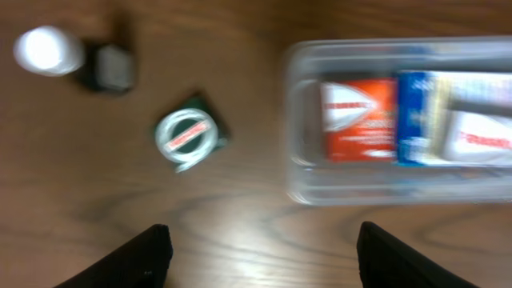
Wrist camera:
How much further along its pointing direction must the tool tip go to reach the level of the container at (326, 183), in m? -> about 0.190 m
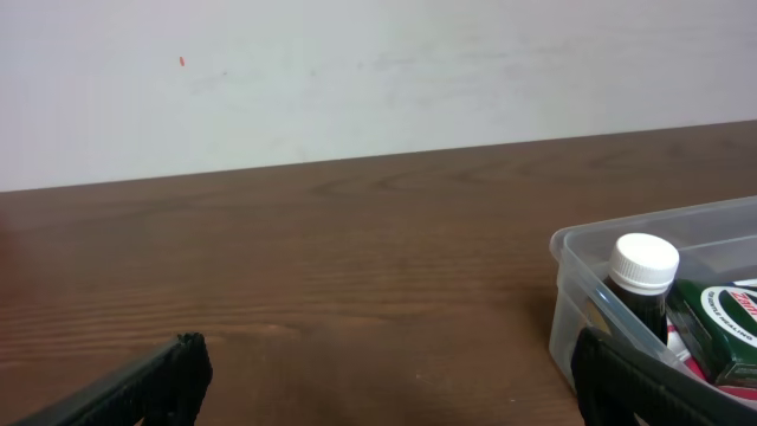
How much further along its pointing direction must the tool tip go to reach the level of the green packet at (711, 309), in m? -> about 0.114 m
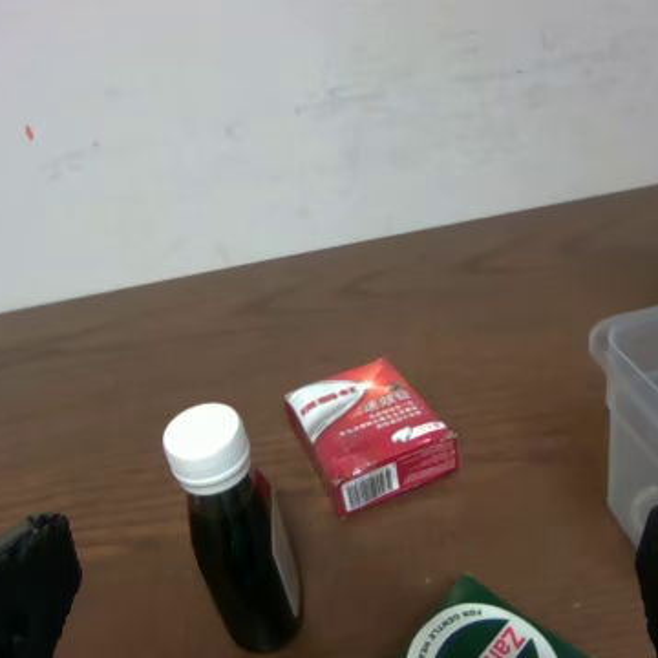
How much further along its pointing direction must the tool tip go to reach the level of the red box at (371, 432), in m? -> about 0.192 m
